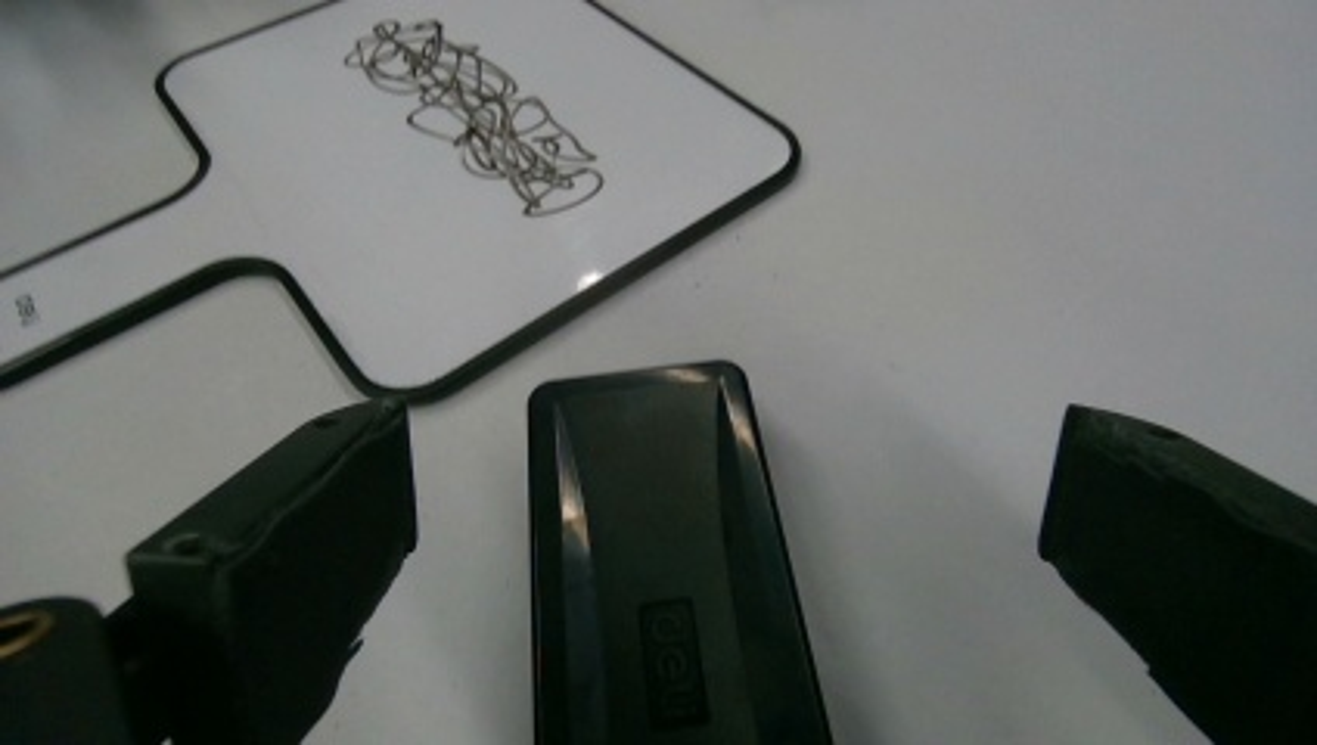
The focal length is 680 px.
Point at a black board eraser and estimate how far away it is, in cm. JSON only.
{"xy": [675, 662], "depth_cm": 11.6}
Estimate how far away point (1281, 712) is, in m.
0.06
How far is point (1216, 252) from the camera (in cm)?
20.1
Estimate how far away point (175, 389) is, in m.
0.18
